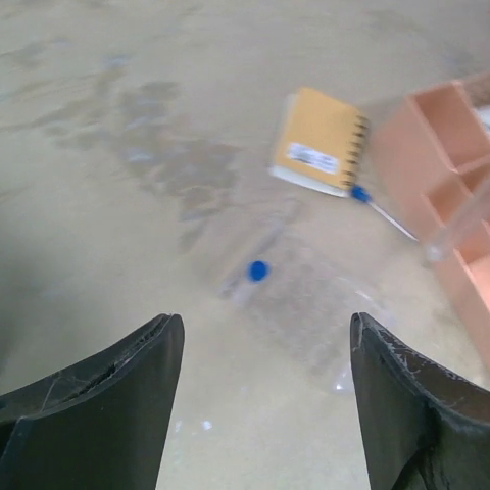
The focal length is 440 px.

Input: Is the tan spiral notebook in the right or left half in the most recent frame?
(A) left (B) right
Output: (B)
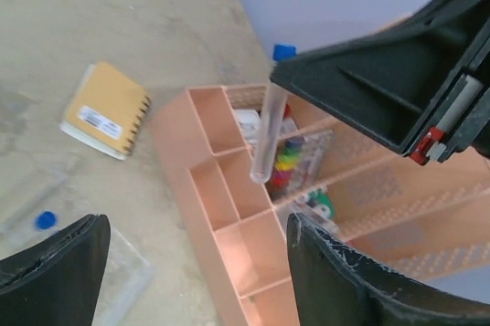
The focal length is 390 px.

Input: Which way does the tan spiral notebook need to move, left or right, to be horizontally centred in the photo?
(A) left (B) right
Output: (B)
